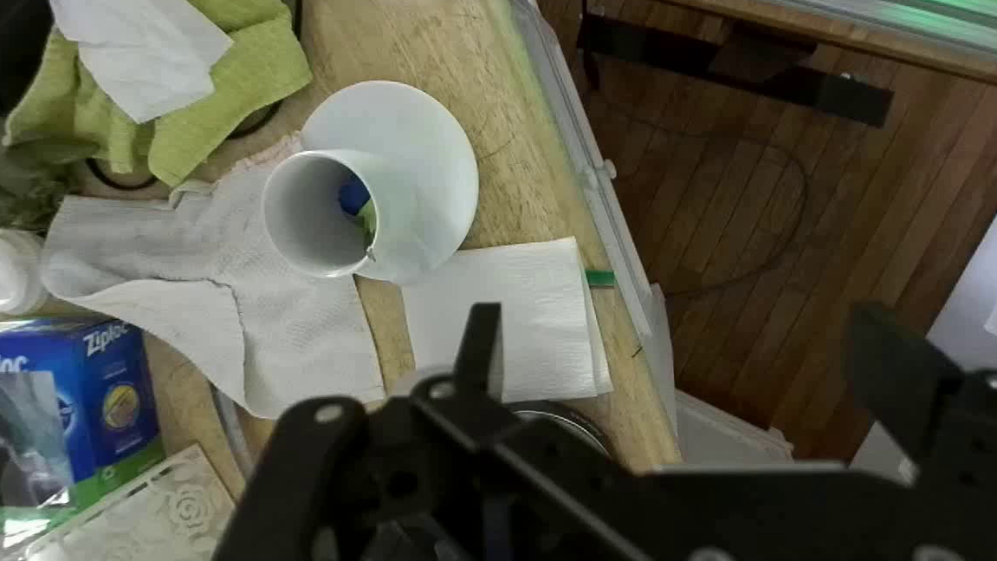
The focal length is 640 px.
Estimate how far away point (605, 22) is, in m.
1.381
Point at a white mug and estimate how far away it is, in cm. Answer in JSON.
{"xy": [316, 237], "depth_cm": 50.1}
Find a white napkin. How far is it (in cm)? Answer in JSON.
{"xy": [524, 276], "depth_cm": 55.5}
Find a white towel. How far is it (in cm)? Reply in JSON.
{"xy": [170, 264], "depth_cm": 56.9}
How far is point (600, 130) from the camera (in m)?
1.499
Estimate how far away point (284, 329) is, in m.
0.579
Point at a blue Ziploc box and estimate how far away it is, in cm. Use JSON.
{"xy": [88, 349], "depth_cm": 57.3}
